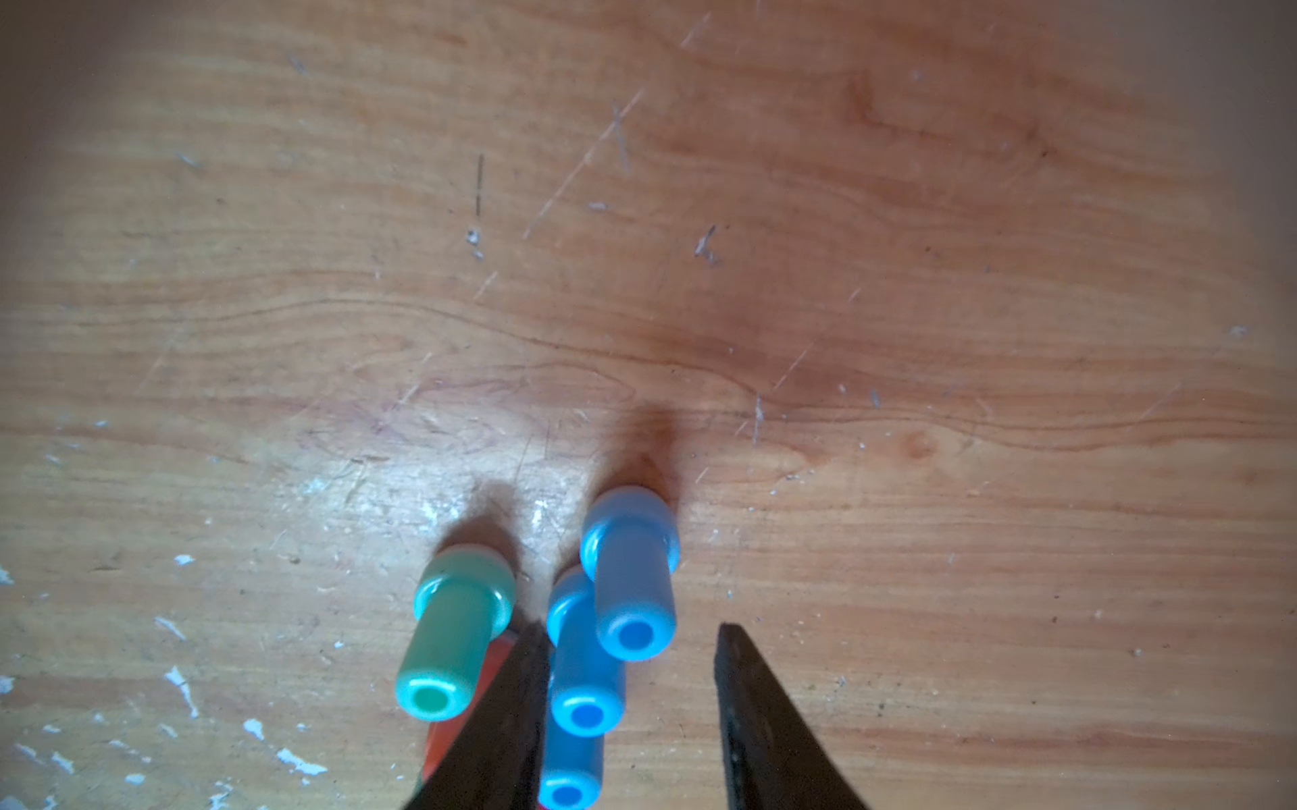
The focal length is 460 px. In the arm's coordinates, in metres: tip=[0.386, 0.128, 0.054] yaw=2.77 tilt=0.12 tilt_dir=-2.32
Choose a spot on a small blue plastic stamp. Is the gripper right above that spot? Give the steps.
Small blue plastic stamp: pixel (628, 538)
Spot straight below the gripper: (638, 646)
Gap right in the picture ≈ -0.001 m
Gap up in the picture ≈ 0.014 m
Picture right, in the arm's axes = (cos(yaw), sin(yaw)) = (cos(2.77), sin(2.77)) = (-0.932, 0.363)
Picture up, in the arm's axes = (-sin(yaw), cos(yaw)) = (-0.363, -0.932)
Move = gap right · picture right + gap up · picture up = -0.001 · (-0.932, 0.363) + 0.014 · (-0.363, -0.932) = (-0.004, -0.013) m
New position = tip + move = (0.386, 0.128) + (-0.004, -0.013) = (0.382, 0.115) m
Distance to move = √((-0.004)² + (-0.013)²) = 0.014 m
Lined up (within 0.02 m)? 0.014 < 0.02, so yes
